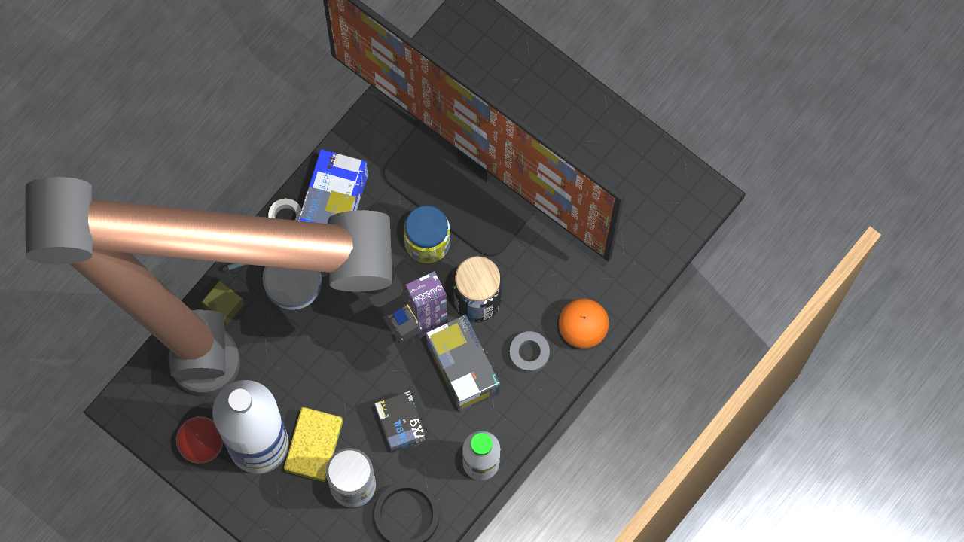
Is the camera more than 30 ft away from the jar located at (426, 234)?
No
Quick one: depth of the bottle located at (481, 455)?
11.6 ft
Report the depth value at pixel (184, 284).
14.7 ft
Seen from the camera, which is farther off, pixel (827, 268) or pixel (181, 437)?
Pixel (827, 268)
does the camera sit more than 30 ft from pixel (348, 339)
No
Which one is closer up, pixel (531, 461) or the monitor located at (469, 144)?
The monitor located at (469, 144)
